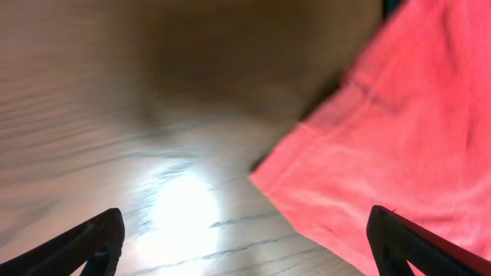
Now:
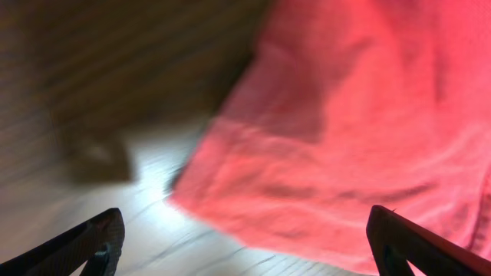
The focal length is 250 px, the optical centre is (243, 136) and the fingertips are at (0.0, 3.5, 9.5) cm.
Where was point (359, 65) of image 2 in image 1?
[413, 108]
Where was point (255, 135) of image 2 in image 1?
[326, 142]
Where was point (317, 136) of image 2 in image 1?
[370, 153]
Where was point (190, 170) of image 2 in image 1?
[271, 157]
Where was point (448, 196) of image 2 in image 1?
[469, 231]
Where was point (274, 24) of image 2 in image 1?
[356, 69]
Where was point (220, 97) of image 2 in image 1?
[307, 110]
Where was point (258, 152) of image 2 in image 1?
[325, 156]
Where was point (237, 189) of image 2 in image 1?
[302, 181]
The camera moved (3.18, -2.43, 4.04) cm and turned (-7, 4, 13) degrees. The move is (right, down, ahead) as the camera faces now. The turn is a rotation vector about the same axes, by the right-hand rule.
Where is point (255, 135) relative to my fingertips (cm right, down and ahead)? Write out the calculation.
Same point in image 1: (326, 142)
Lens distortion: small
With the camera's turn undone = (326, 142) rotated by (7, -4, -13) degrees = (304, 95)
Disparity in x = 304 - 255 = 49 px
Pixels from centre = 304 - 243 = 61 px
Depth = (focal length * move right - pixels from centre * move ahead) / disparity = (250 * 3.18 - 61 * 4.04) / 49 = (795 - 246.44) / 49 = 548.56 / 49 = 11.2 cm
Right of the camera = (x - centre x) * depth / focal length = (255 - 243) * 11.2 / 250 = 0.5 cm
Down from the camera = (y - centre y) * depth / focal length = (135 - 136) * 11.2 / 250 = 0.0 cm
Offset = (right, down, depth) - fingertips = (0.5, 0.0, 11.2) - (0.0, 3.5, 9.5) = (0.5, -3.5, 1.7) cm
Is that point where the fingertips would close? no
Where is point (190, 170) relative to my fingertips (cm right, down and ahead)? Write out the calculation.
Same point in image 1: (271, 157)
Lens distortion: small
With the camera's turn undone = (271, 157) rotated by (7, -4, -13) degrees = (254, 122)
Disparity in x = 254 - 190 = 64 px
Pixels from centre = 254 - 243 = 11 px
Depth = (focal length * move right - pixels from centre * move ahead) / disparity = (250 * 3.18 - 11 * 4.04) / 64 = (795 - 44.44) / 64 = 750.56 / 64 = 11.7 cm
Right of the camera = (x - centre x) * depth / focal length = (190 - 243) * 11.7 / 250 = -2.5 cm
Down from the camera = (y - centre y) * depth / focal length = (170 - 136) * 11.7 / 250 = 1.6 cm
Offset = (right, down, depth) - fingertips = (-2.5, 1.6, 11.7) - (0.0, 3.5, 9.5) = (-2.5, -1.9, 2.2) cm
Is that point where the fingertips would close? no
